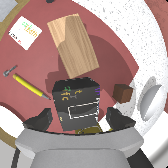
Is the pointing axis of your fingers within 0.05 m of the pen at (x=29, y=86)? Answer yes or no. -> No.
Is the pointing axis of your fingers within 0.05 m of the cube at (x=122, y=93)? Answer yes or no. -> No.
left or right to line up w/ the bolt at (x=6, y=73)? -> Left, that's it.
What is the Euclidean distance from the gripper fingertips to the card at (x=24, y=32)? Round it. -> 8 in away.
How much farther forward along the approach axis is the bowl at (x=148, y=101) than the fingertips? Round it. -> About 2 in, forward only.
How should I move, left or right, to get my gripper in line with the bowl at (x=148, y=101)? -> Right.
